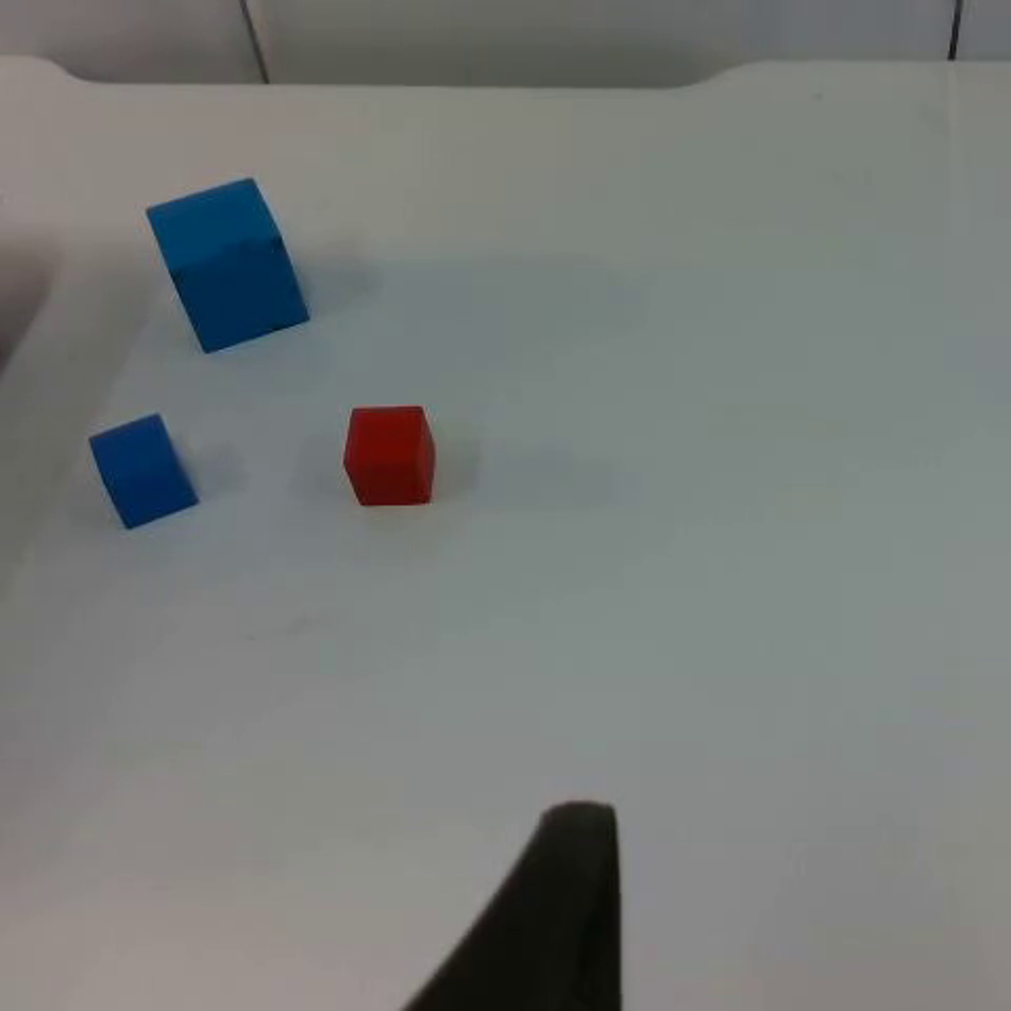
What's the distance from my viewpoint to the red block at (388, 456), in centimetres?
That's 50.7 cm.

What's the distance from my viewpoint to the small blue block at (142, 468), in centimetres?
That's 50.6 cm.

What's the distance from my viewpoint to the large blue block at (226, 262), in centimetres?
That's 56.1 cm.

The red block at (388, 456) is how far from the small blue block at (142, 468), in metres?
I get 0.096 m.

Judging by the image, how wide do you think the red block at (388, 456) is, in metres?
It measures about 0.037 m.

